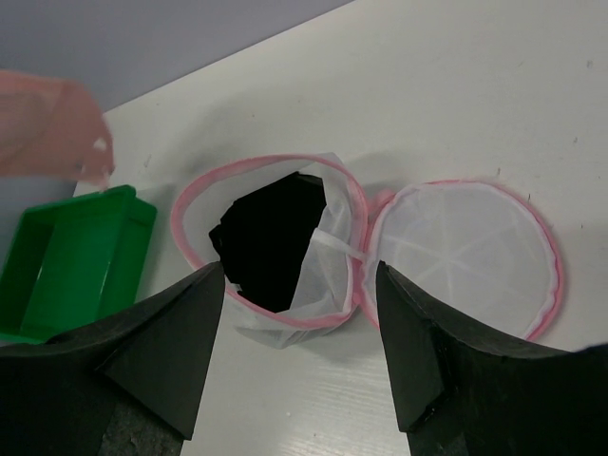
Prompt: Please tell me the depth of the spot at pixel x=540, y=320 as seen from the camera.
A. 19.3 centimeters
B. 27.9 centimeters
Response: B

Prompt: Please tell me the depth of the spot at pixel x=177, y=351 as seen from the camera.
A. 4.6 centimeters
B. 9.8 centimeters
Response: B

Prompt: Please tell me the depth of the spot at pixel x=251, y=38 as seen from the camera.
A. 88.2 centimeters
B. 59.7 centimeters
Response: B

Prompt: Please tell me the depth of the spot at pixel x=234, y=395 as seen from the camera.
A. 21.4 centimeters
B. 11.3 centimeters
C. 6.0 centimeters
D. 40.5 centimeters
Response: D

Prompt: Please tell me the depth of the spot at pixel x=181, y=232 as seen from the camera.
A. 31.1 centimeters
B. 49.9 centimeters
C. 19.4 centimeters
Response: A

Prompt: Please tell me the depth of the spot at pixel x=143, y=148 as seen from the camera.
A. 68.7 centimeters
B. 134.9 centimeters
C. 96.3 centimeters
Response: A

